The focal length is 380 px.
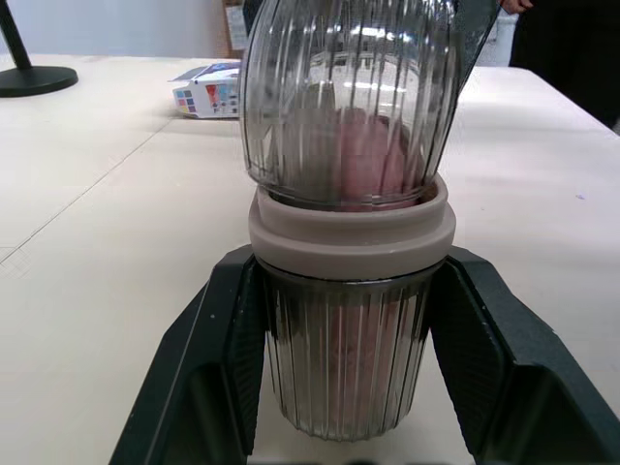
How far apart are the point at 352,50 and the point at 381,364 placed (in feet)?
0.204

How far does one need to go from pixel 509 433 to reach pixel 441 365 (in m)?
0.022

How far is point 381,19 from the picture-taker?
0.062 meters

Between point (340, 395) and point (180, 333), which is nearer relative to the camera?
point (180, 333)

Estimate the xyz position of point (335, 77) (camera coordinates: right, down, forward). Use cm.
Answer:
(0.4, -2.6, 6.5)

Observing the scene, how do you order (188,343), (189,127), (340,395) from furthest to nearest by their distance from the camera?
(189,127), (340,395), (188,343)

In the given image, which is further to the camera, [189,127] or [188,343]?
[189,127]

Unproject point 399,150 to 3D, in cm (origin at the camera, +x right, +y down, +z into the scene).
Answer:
(1.4, -1.4, 6.3)

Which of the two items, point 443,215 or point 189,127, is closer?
point 443,215

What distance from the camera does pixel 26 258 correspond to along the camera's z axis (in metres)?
0.188

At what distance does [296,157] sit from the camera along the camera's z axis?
64 mm

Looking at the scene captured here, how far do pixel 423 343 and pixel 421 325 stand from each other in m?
0.010

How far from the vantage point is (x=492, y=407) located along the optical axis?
0.200ft

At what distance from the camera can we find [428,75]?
6.4cm

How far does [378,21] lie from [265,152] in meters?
0.029

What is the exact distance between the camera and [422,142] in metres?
0.064

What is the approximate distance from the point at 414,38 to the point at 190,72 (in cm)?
33.8

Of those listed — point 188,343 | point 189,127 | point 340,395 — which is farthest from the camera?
point 189,127

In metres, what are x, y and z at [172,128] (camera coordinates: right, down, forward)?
(-0.119, -0.088, 0.317)

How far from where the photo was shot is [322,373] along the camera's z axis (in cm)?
8.2

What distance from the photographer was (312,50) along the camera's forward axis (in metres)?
0.064

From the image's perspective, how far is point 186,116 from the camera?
340mm
